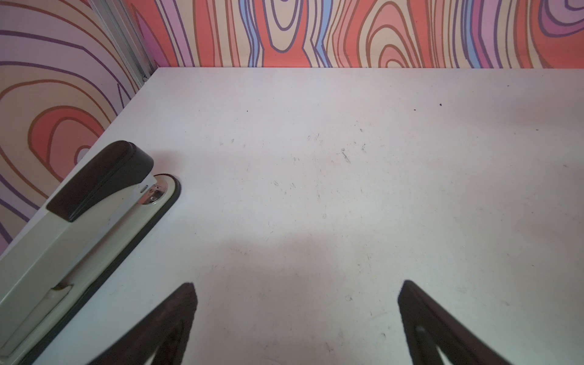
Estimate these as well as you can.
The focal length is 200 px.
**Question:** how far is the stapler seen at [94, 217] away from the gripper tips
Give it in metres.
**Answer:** Estimated at 0.153 m.

